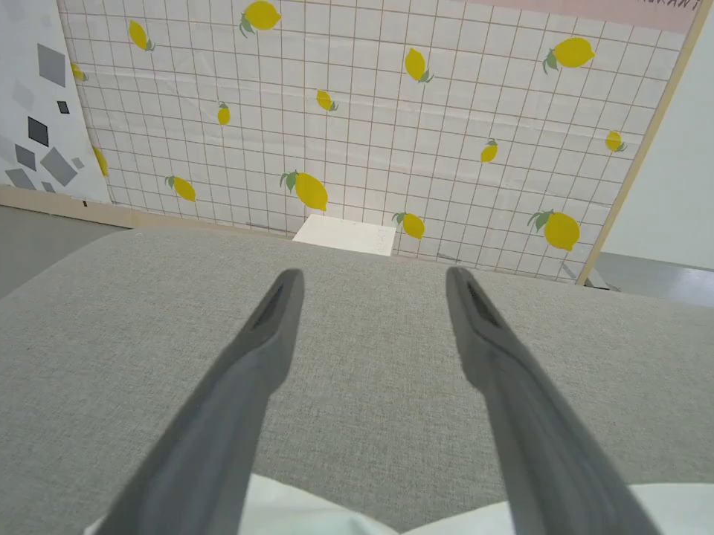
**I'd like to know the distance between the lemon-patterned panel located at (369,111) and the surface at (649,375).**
0.69 m

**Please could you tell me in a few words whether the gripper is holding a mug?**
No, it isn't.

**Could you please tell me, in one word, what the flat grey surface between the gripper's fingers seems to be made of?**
Fabric

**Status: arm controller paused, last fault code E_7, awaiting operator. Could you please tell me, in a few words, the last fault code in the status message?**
Fault code E_7

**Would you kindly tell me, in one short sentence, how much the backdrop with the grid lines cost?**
I'm sorry, but I can't tell its price from the photo.

